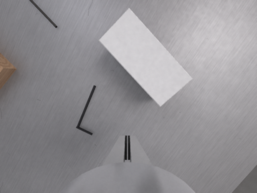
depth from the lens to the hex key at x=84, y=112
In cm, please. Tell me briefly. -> Estimated at 18.1 centimetres.
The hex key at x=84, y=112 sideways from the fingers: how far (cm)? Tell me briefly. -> From here, 5.9 centimetres left.
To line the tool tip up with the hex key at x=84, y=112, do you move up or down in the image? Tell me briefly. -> Up from the camera's view.
